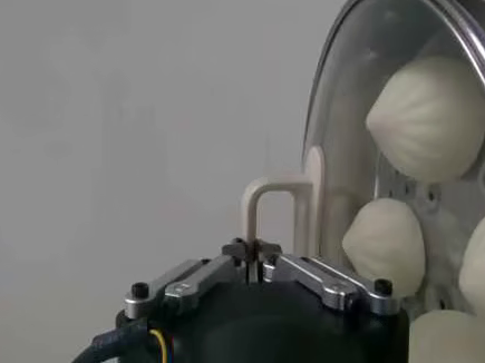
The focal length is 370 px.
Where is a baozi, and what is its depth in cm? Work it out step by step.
Location: (426, 117)
Opposite edges: (383, 88), (480, 146)
Apparent size = √((480 - 383)² + (146 - 88)²) = 113 px
Real size ≈ 6.4 cm
Distance = focal length · real size / apparent size = 370 · 6.4 / 113 = 21.0 cm
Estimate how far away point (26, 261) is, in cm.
50.9
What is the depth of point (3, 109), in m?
0.51
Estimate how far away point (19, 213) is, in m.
0.51
